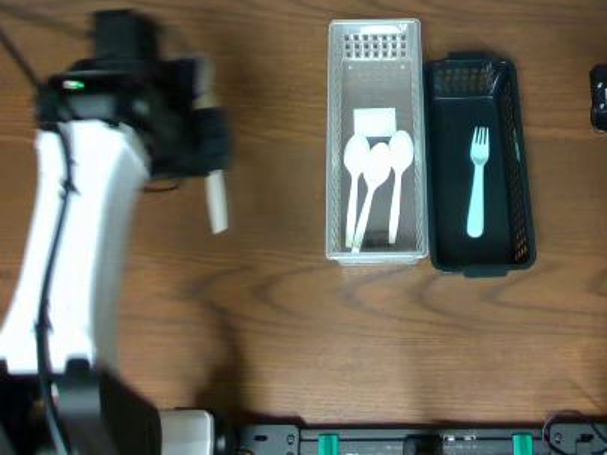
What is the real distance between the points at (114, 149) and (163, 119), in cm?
8.6
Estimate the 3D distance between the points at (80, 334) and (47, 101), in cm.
19.4
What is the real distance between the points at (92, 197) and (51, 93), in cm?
10.4
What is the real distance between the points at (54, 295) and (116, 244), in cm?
6.8
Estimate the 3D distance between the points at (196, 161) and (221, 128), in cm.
4.2
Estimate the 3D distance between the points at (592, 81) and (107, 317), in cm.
49.7
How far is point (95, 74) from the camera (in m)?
0.53
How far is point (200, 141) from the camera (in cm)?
68.9
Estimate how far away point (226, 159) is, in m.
0.69
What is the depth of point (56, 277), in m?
0.44
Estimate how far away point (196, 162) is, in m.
0.69
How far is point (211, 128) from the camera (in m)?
0.69
